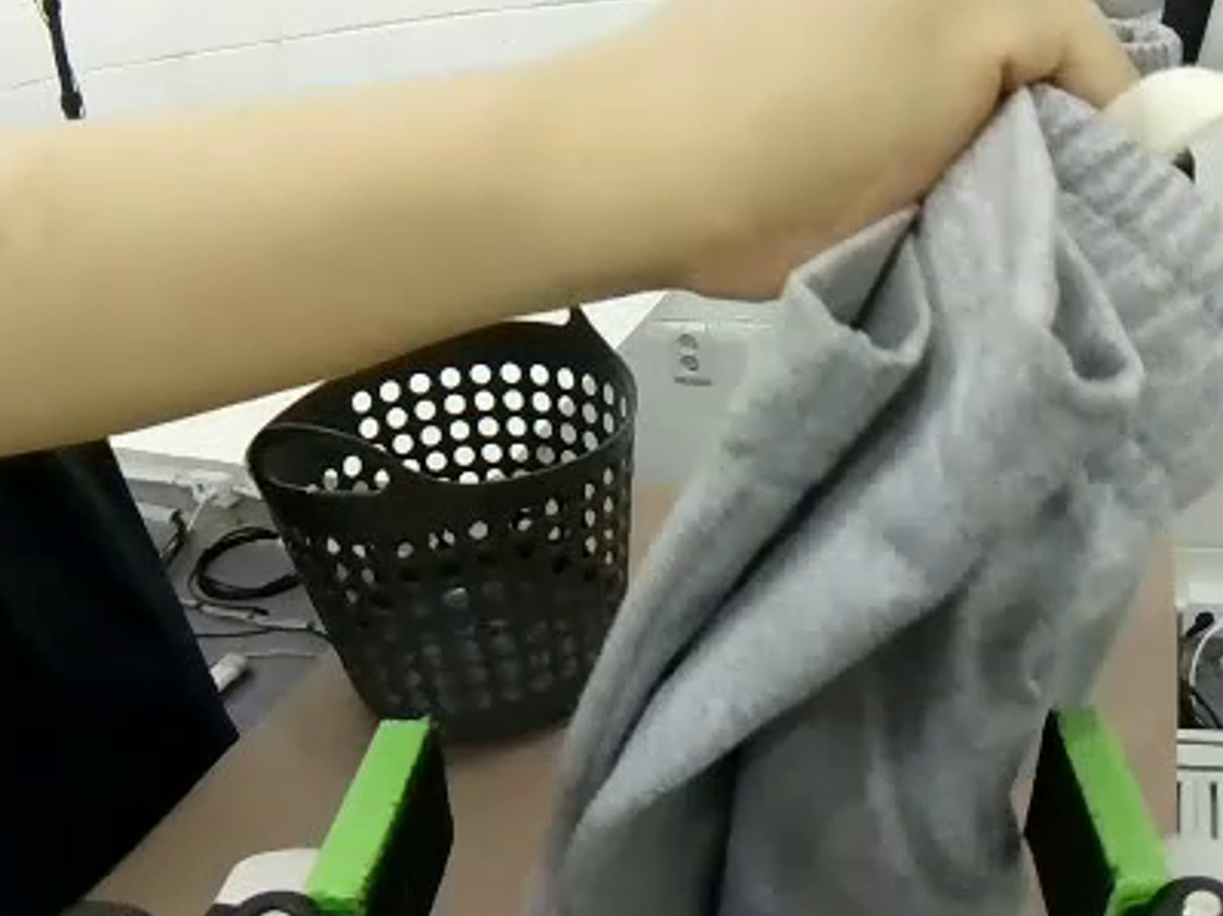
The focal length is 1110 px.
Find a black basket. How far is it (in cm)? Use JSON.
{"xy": [445, 488], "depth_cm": 57.1}
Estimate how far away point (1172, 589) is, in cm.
70.4
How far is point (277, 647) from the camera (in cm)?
222.3
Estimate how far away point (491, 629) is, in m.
0.63
